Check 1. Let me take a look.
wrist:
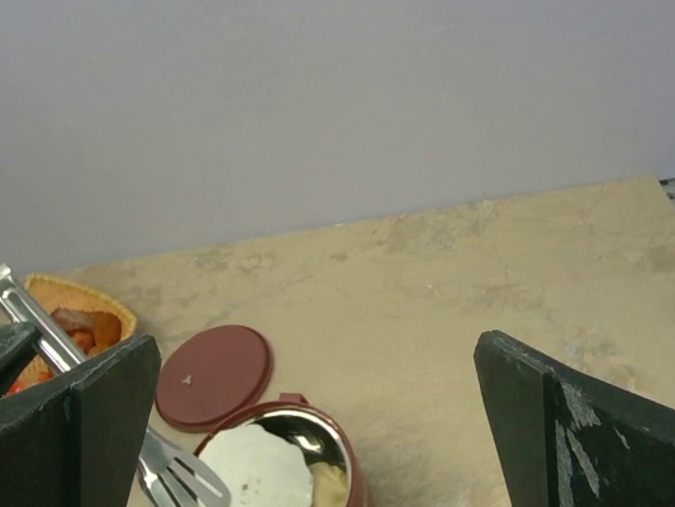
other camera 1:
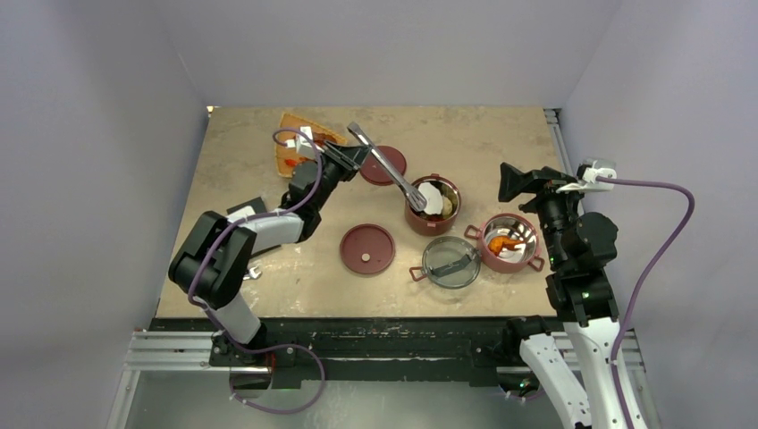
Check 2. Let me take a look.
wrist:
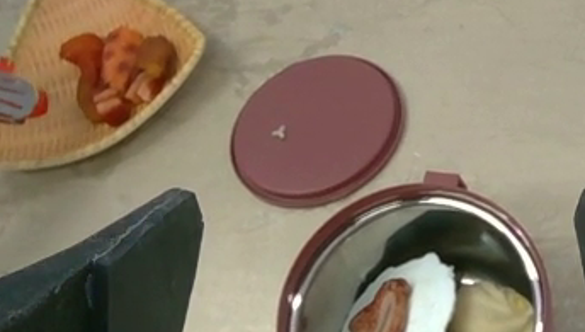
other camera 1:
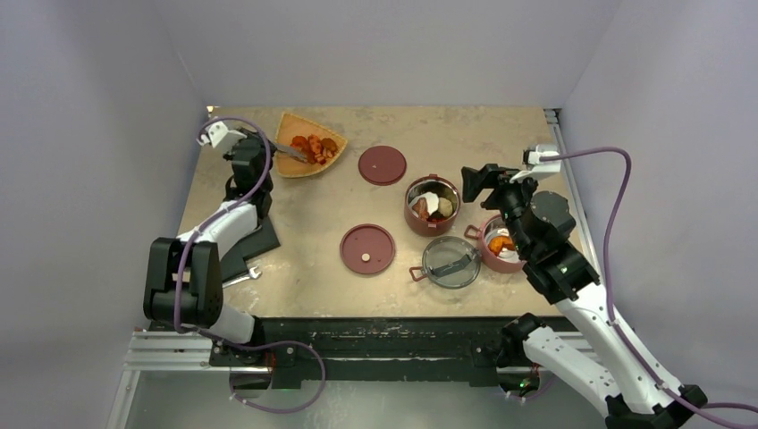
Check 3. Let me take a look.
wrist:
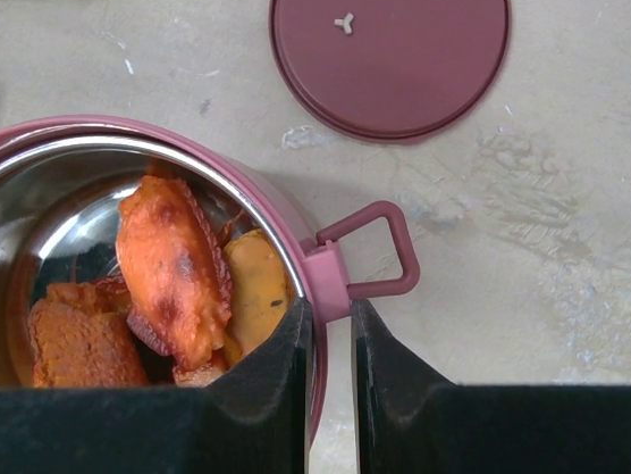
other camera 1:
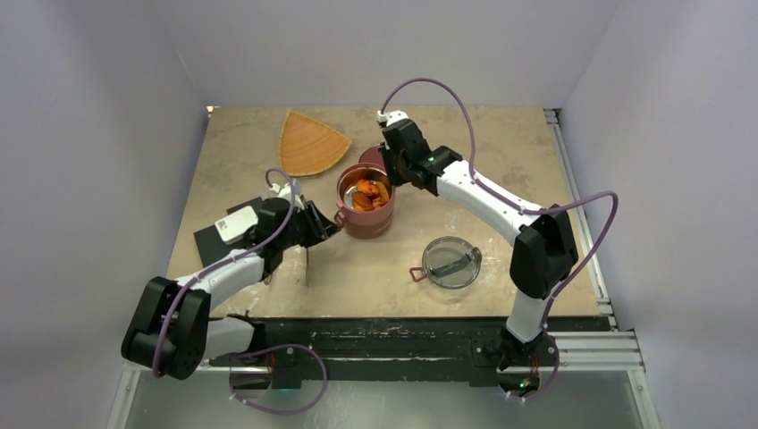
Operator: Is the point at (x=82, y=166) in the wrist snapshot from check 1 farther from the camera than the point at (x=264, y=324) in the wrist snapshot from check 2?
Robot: Yes.
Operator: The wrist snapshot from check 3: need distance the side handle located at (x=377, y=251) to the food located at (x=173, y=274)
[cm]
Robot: 16.3
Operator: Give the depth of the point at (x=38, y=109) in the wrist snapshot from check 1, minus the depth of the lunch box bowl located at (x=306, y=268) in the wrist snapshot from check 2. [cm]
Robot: 25.9
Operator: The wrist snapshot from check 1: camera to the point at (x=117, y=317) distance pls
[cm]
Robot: 74.6
